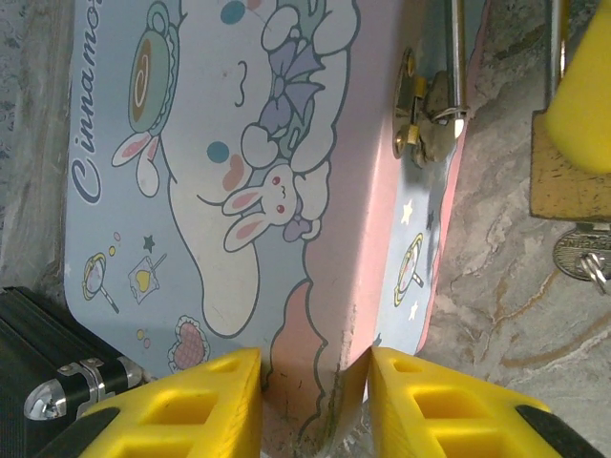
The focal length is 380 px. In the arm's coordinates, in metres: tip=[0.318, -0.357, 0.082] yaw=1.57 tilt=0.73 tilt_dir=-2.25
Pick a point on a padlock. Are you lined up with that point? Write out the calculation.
Padlock: pixel (564, 196)
Spot straight below the gripper: (315, 370)
Offset right in the image ≈ 0.051 m
Offset up in the image ≈ 0.042 m
Image right, in the arm's axes = (cos(yaw), sin(yaw)) = (cos(1.57), sin(1.57)) = (0.001, 1.000)
Image up, in the arm's axes = (-sin(yaw), cos(yaw)) = (-1.000, 0.001)
Move = offset right * image right + offset up * image up = 0.051 * (0.001, 1.000) + 0.042 * (-1.000, 0.001) = (-0.042, 0.051) m
Target = tip + move = (0.318, -0.357) + (-0.042, 0.051) = (0.276, -0.306) m
Length of the move = sqrt((-0.042)^2 + 0.051^2) = 0.066 m
Lined up (within 0.02 m)? 0.066 >= 0.02, so no
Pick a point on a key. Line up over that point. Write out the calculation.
Key: pixel (576, 254)
Spot straight below the gripper: (315, 370)
Offset right in the image ≈ 0.053 m
Offset up in the image ≈ 0.026 m
Image right, in the arm's axes = (cos(yaw), sin(yaw)) = (cos(1.57), sin(1.57)) = (0.001, 1.000)
Image up, in the arm's axes = (-sin(yaw), cos(yaw)) = (-1.000, 0.001)
Move = offset right * image right + offset up * image up = 0.053 * (0.001, 1.000) + 0.026 * (-1.000, 0.001) = (-0.026, 0.053) m
Target = tip + move = (0.318, -0.357) + (-0.026, 0.053) = (0.292, -0.304) m
Length of the move = sqrt((-0.026)^2 + 0.053^2) = 0.059 m
Lined up already (within 0.02 m)? 0.059 >= 0.02, so no
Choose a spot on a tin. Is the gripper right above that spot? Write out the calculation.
Tin: pixel (210, 190)
Spot straight below the gripper: (315, 370)
Offset right in the image ≈ -0.026 m
Offset up in the image ≈ 0.045 m
Image right, in the arm's axes = (cos(yaw), sin(yaw)) = (cos(1.57), sin(1.57)) = (0.001, 1.000)
Image up, in the arm's axes = (-sin(yaw), cos(yaw)) = (-1.000, 0.001)
Move = offset right * image right + offset up * image up = -0.026 * (0.001, 1.000) + 0.045 * (-1.000, 0.001) = (-0.045, -0.026) m
Target = tip + move = (0.318, -0.357) + (-0.045, -0.026) = (0.273, -0.383) m
Length of the move = sqrt((-0.045)^2 + (-0.026)^2) = 0.052 m
Lined up (within 0.02 m)? 0.052 >= 0.02, so no
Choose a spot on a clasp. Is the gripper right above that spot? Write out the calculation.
Clasp: pixel (420, 134)
Spot straight below the gripper: (315, 370)
Offset right in the image ≈ 0.022 m
Offset up in the image ≈ 0.058 m
Image right, in the arm's axes = (cos(yaw), sin(yaw)) = (cos(1.57), sin(1.57)) = (0.001, 1.000)
Image up, in the arm's axes = (-sin(yaw), cos(yaw)) = (-1.000, 0.001)
Move = offset right * image right + offset up * image up = 0.022 * (0.001, 1.000) + 0.058 * (-1.000, 0.001) = (-0.058, 0.022) m
Target = tip + move = (0.318, -0.357) + (-0.058, 0.022) = (0.260, -0.335) m
Length of the move = sqrt((-0.058)^2 + 0.022^2) = 0.062 m
Lined up (within 0.02 m)? 0.062 >= 0.02, so no
